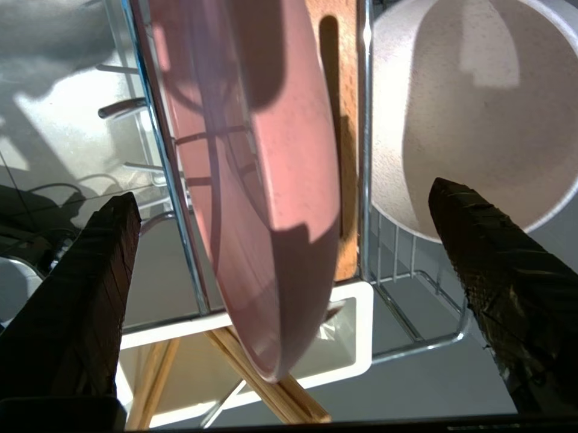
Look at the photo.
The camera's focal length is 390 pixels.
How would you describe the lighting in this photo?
Strong, direct light casts bright patches and hard-edged dark shadows across the objects.
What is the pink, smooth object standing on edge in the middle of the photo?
A plate or shallow dish
Say the depth of the cream-white speckled bowl near <491, 108>. (Unit: cm) Format: JSON
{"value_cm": 20.2}
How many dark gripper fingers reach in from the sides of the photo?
There are two dark gripper fingers, one on each side.
